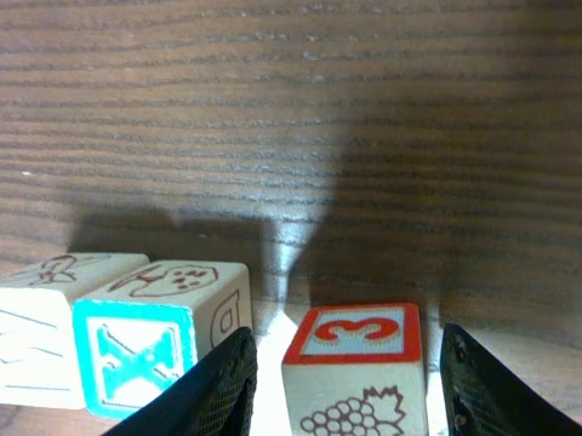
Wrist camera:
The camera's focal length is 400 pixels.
After a top-bottom mirror of this image, would the cream cube at (158,316) sit in the right or left half? -> Left
To carry the whitish block at (352,359) over to the cream cube at (158,316), should the arm head toward the left side of the frame? -> Yes
